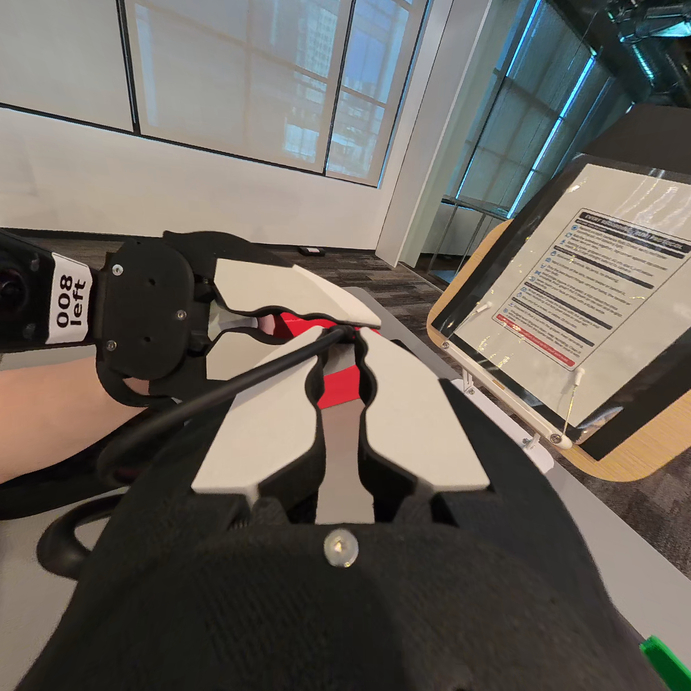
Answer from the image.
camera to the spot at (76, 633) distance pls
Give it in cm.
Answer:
4.4 cm
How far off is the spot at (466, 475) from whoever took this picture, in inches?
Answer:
2.6 in
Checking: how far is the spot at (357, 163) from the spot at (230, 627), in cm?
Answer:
358.4 cm
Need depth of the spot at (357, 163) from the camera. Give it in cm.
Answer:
304.7 cm
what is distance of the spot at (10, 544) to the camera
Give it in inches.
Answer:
10.4 in
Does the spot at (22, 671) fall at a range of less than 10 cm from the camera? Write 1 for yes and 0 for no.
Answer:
0
